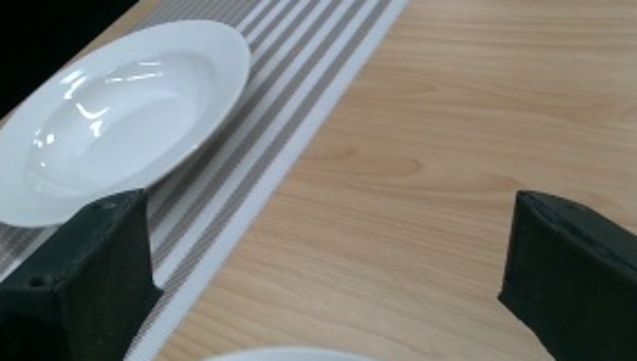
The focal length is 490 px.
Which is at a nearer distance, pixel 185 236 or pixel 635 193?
pixel 635 193

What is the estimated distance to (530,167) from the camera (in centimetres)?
24.5

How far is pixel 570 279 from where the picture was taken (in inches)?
3.03

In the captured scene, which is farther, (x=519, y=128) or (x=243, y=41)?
(x=243, y=41)

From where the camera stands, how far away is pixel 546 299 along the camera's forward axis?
0.08m

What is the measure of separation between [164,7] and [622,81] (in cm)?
43.8

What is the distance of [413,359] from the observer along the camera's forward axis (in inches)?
7.74

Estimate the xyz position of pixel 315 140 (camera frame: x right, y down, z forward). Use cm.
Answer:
(-0.3, -2.5, 30.4)

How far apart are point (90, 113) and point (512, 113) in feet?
1.03

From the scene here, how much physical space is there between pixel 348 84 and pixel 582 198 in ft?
0.54

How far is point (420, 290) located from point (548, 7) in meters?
0.22

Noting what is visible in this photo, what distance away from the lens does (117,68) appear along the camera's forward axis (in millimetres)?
396

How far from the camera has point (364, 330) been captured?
0.21 m

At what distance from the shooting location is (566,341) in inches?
3.11

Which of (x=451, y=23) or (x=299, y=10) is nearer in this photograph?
(x=451, y=23)

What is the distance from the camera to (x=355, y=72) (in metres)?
0.34

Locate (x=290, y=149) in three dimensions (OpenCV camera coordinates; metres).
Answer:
(-0.018, -0.020, 0.305)

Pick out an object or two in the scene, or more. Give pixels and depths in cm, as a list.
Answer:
- mat [288, 86]: 35.3 cm
